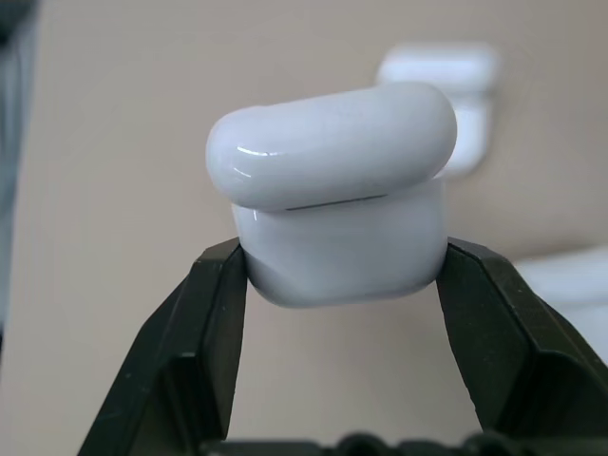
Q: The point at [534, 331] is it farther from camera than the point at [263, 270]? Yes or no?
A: no
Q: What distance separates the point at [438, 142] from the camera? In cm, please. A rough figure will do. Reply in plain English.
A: The range from the camera to the point at [438, 142] is 7 centimetres.
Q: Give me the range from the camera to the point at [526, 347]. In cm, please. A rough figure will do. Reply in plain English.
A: Relative to the camera, the point at [526, 347] sits at a depth of 6 centimetres.
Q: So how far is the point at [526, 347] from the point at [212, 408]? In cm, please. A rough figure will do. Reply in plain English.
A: From the point at [526, 347] to the point at [212, 408] it is 5 centimetres.
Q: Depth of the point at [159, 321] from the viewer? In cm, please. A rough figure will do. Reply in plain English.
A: The point at [159, 321] has a depth from the camera of 7 centimetres.
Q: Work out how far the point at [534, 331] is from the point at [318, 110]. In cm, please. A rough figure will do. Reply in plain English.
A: The actual distance between the point at [534, 331] and the point at [318, 110] is close to 5 centimetres.
